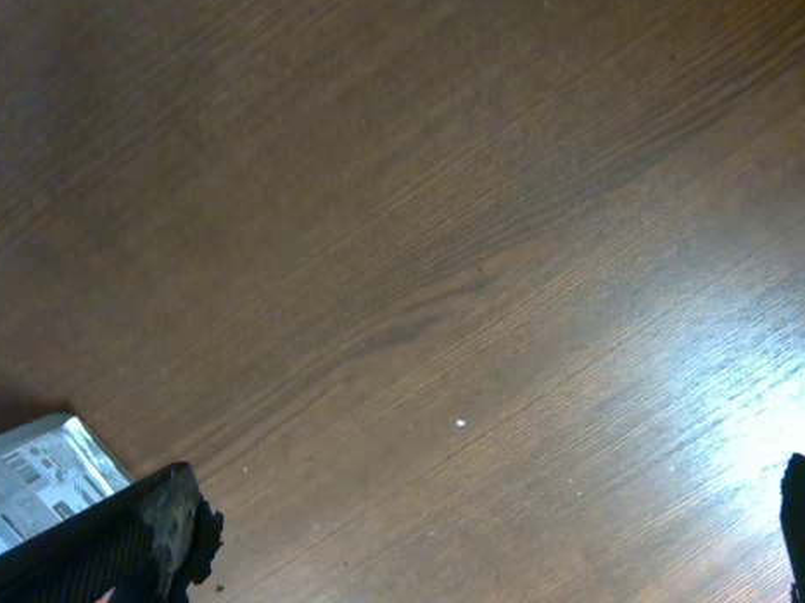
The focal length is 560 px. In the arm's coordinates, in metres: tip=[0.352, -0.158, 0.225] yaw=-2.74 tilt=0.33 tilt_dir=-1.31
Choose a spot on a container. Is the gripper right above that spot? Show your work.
Container: at (12, 484)
Where the gripper would land: (452, 309)
Gap right in the image ≈ -0.204 m
Gap up in the image ≈ -0.073 m
Image right, in the arm's axes = (cos(yaw), sin(yaw)) = (cos(-2.74), sin(-2.74)) = (-0.920, -0.391)
Image up, in the arm's axes = (-sin(yaw), cos(yaw)) = (0.391, -0.920)
Move = gap right × image right + gap up × image up = -0.204 × (-0.920, -0.391) + (-0.073) × (0.391, -0.920) = (0.159, 0.147) m
Target = tip + move = (0.352, -0.158) + (0.159, 0.147) = (0.511, -0.011) m
Length of the move = √(0.159² + 0.147²) = 0.217 m
Lined up (within 0.02 m)? 0.217 ≥ 0.02, so no
